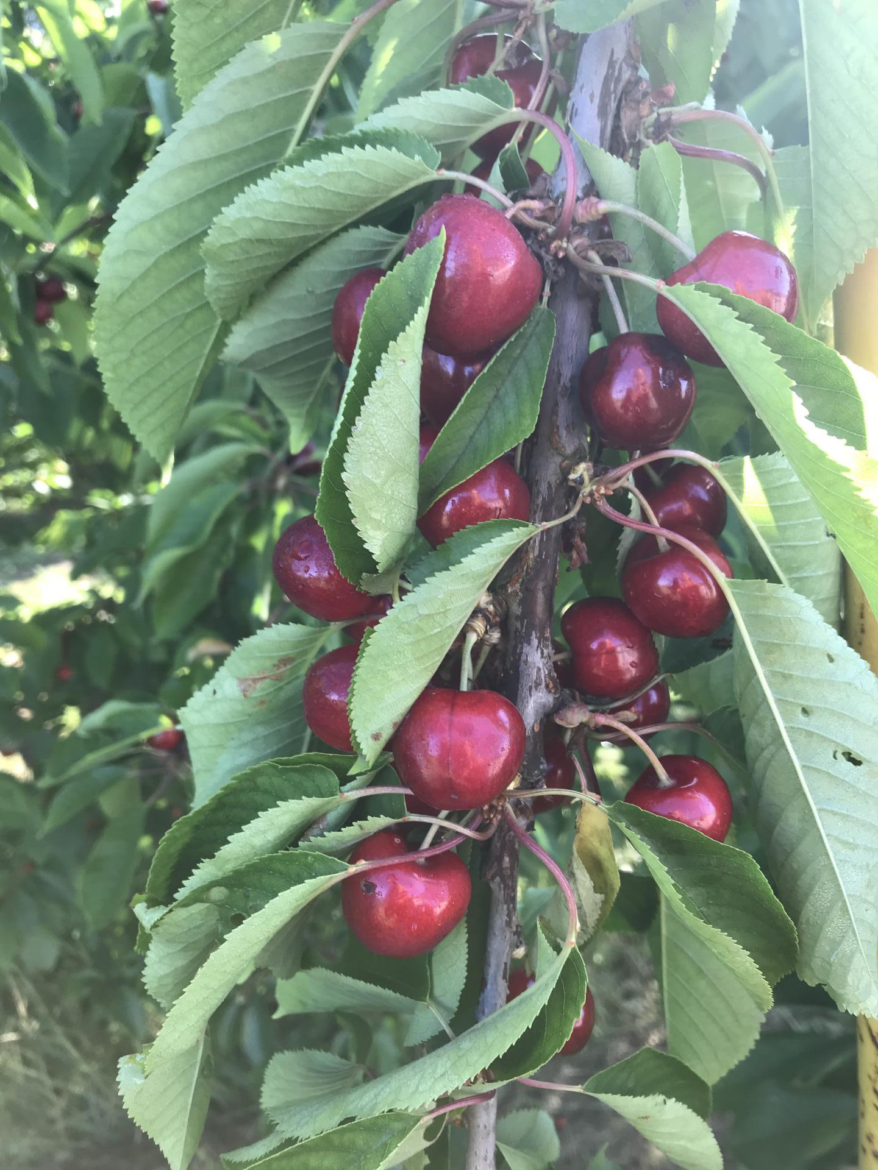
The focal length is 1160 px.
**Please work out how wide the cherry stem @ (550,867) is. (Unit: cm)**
0.2 centimetres

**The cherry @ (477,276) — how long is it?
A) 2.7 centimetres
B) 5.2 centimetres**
A

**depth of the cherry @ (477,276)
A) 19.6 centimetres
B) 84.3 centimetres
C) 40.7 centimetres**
A

